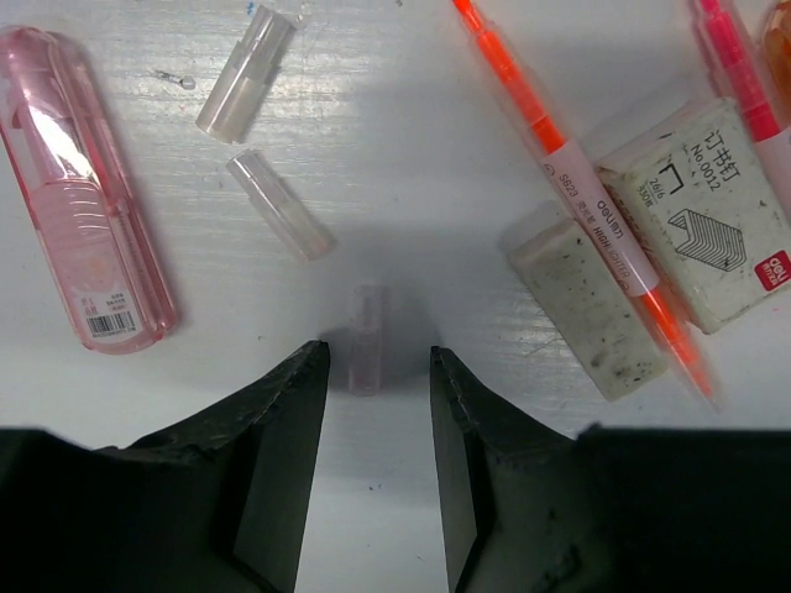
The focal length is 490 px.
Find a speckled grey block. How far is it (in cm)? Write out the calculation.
Location: (559, 264)
Opposite edges: (559, 331), (619, 289)
Size in the image = sqrt((619 - 559)**2 + (331 - 289)**2) = 73 px
Real size ~ 2.0 cm
Depth = focal length * real size / size in the image = 490 * 2.0 / 73 = 13.4 cm
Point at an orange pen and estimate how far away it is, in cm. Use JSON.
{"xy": [566, 166], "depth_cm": 12.5}
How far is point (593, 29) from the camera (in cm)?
11.9
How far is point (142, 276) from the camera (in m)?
0.134
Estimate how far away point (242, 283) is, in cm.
14.3
